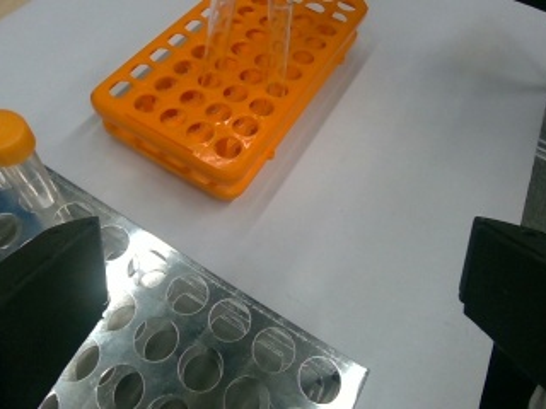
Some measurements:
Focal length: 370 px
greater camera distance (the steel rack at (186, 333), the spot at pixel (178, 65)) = The spot at pixel (178, 65).
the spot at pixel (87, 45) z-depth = 33.9 cm.
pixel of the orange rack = (229, 109)
